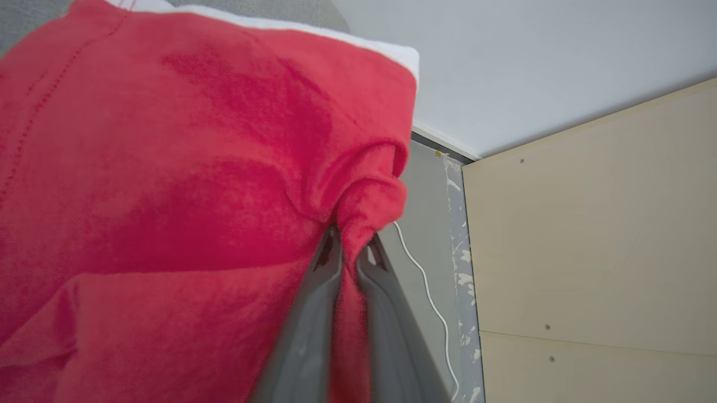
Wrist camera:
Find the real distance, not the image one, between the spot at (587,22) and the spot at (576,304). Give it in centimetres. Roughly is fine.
Roughly 56 cm in a straight line.
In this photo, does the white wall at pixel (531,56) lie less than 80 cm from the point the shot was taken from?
yes
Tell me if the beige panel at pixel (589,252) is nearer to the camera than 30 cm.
no
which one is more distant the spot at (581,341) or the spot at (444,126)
It's the spot at (444,126).
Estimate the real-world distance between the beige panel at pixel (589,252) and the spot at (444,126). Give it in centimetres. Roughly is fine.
It comes to 47 cm.
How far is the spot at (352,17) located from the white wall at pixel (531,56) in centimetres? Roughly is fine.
About 37 cm, straight-line.
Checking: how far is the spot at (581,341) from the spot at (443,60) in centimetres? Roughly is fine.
Looks like 67 cm.
